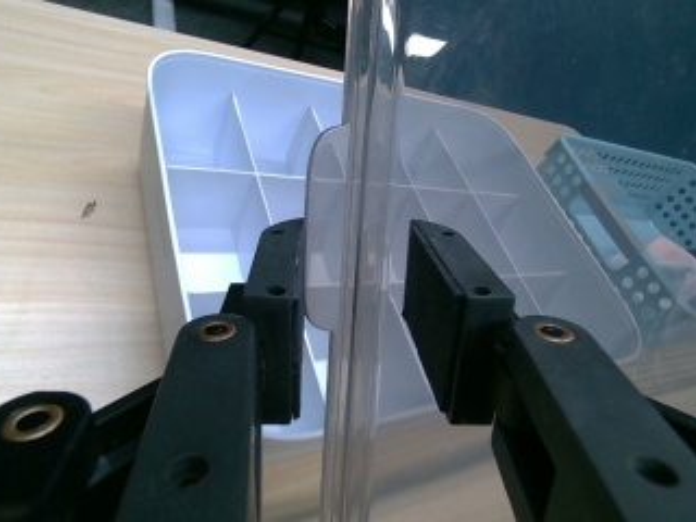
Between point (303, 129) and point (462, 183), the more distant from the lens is point (303, 129).
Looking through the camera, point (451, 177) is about 15.6cm away.
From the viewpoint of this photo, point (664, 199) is 18.0cm away.
